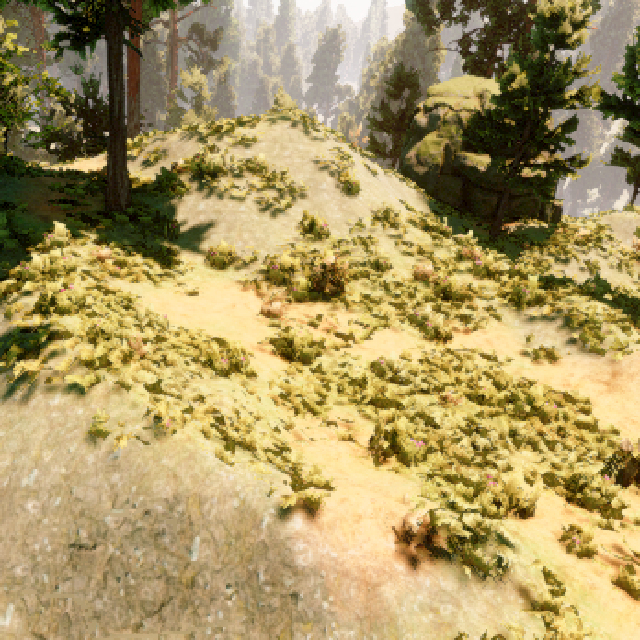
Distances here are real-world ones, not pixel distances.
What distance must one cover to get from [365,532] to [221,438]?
179 cm

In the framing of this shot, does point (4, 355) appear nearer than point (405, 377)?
Yes

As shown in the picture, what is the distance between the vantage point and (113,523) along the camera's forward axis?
214 inches

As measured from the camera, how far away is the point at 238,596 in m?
5.06

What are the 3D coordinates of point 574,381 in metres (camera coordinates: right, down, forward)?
(4.23, 1.09, 10.24)

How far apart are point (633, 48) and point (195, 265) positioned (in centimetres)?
1059

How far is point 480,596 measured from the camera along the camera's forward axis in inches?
211

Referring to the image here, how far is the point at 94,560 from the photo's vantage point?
5385 mm

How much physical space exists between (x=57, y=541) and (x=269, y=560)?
2224 millimetres

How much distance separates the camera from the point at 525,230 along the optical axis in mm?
19128

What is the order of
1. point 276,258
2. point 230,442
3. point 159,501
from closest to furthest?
point 159,501
point 230,442
point 276,258

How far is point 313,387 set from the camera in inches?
337

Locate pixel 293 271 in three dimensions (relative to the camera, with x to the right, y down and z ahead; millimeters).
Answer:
(-591, -933, 12070)

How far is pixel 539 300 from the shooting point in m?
12.0

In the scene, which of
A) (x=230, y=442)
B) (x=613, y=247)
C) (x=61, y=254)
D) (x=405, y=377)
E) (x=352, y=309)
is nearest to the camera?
(x=230, y=442)

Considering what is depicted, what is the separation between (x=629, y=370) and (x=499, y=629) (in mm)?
6467

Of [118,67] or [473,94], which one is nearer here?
[118,67]

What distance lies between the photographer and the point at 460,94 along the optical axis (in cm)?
2138

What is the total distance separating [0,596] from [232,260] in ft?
26.4

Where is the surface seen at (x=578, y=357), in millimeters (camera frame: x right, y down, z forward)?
(4506, 726, 10792)

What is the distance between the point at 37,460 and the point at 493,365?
7478mm

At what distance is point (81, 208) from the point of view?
1218cm

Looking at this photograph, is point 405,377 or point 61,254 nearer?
point 405,377
